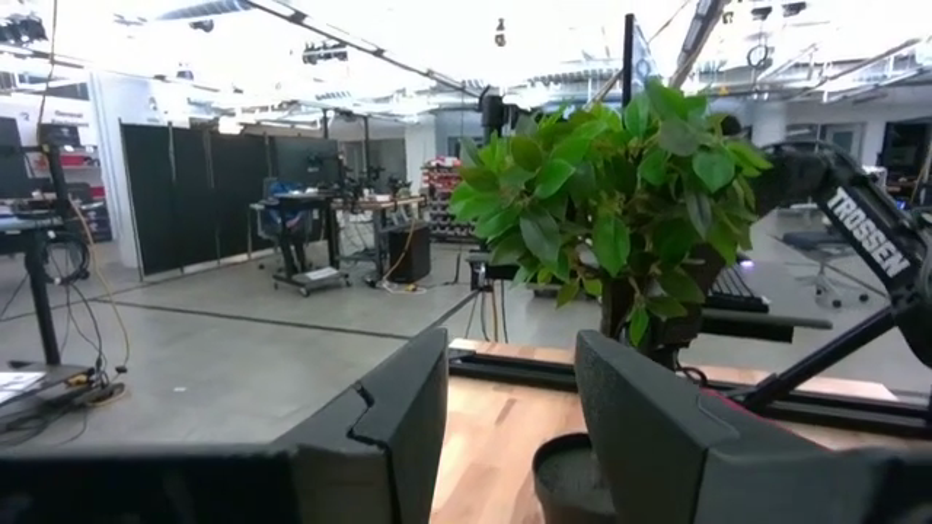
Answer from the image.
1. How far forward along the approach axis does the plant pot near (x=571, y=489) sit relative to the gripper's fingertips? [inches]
For the fingertips to be even with the plant pot near (x=571, y=489), the arm must advance 10.1 in.
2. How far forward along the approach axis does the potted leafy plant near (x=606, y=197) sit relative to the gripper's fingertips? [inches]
For the fingertips to be even with the potted leafy plant near (x=606, y=197), the arm must advance 8.9 in.
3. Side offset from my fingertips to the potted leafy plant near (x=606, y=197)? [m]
The horizontal offset in the image from the tool tip to the potted leafy plant near (x=606, y=197) is 0.083 m right.
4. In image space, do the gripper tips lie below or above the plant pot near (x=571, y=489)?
The gripper tips appear above the plant pot near (x=571, y=489) in the picture.
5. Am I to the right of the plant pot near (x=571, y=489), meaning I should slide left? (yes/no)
No
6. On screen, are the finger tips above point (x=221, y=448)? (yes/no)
Yes.
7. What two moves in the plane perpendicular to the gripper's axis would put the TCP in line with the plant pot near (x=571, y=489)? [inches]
The alignment correction needed for the plant pot near (x=571, y=489) in gripper coordinates is 3.4 in right and 11.9 in down.
